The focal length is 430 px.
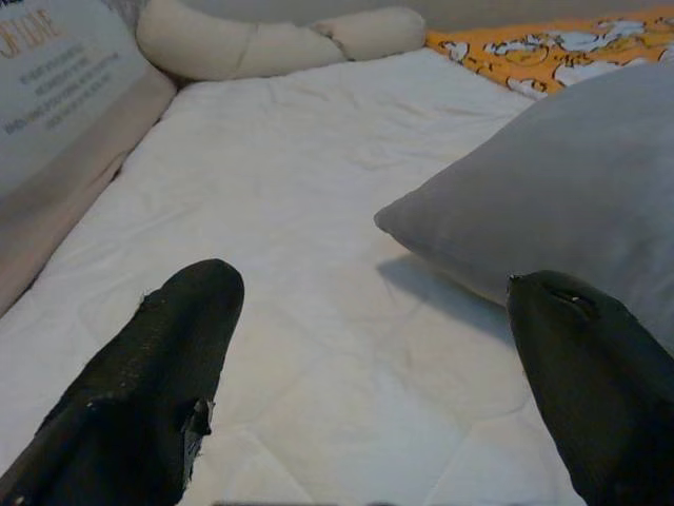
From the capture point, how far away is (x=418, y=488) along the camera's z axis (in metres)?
0.276

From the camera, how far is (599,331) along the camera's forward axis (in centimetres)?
7.1

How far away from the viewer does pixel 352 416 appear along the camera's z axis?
1.039 feet

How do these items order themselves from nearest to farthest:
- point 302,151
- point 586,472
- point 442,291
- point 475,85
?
1. point 586,472
2. point 442,291
3. point 302,151
4. point 475,85

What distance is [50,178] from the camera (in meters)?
0.592

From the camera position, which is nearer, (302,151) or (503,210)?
(503,210)

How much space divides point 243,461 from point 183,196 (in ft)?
1.361

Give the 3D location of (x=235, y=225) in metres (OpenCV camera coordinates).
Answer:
(-0.132, -0.038, 0.537)

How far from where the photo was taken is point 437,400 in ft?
1.033

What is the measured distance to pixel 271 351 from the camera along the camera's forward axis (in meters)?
0.374

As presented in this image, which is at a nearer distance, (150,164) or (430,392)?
(430,392)

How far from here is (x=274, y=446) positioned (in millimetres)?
312

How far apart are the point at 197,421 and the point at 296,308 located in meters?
0.335

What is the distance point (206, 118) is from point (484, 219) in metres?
0.722

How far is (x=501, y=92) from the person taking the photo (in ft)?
2.709

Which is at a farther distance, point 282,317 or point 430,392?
point 282,317

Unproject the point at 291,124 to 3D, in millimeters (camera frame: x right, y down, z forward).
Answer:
(-93, -245, 803)

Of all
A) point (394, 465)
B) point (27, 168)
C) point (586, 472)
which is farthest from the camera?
point (27, 168)

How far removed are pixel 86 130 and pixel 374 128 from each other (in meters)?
0.480

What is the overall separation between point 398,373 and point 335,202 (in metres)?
0.276

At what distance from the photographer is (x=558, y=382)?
81 mm

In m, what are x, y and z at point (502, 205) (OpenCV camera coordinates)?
(0.116, -0.036, 0.306)

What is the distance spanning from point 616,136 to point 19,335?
1.755ft
